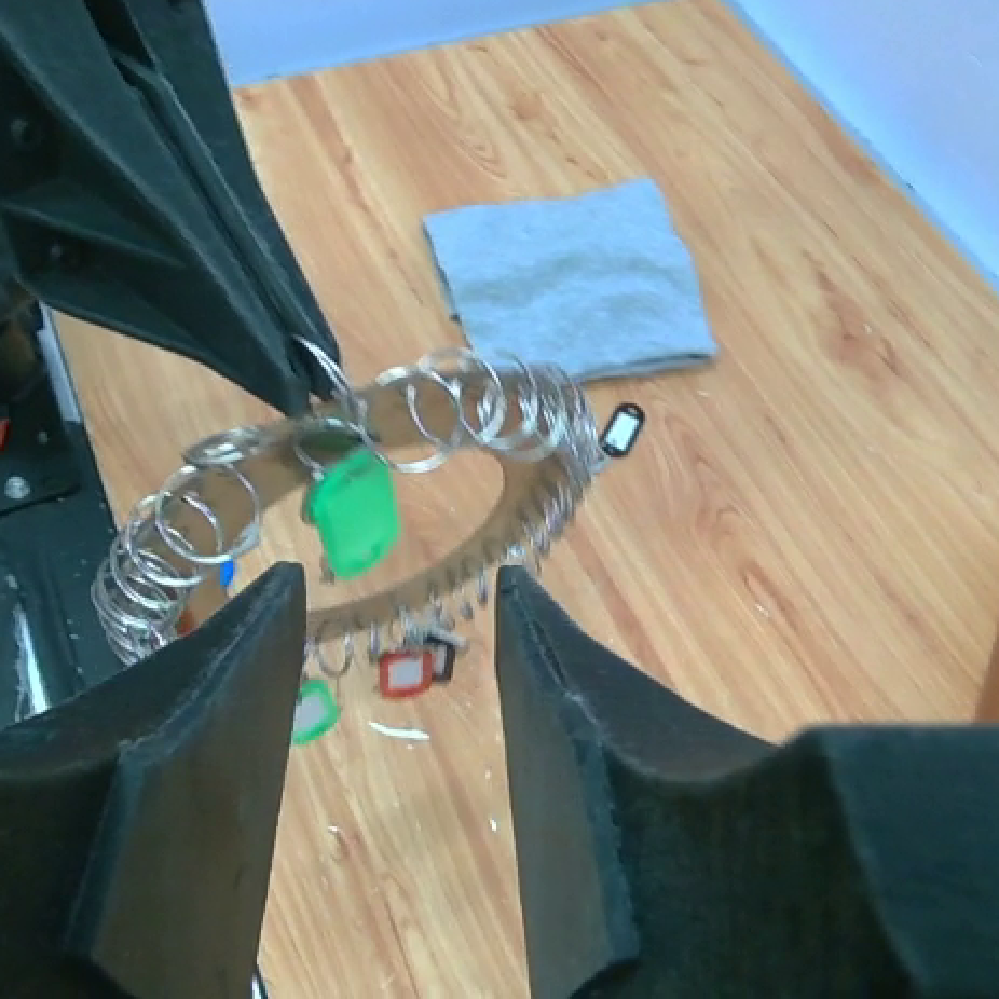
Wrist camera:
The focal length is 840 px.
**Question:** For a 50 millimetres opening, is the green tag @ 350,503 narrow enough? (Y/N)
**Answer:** Y

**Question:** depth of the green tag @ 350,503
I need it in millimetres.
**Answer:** 192

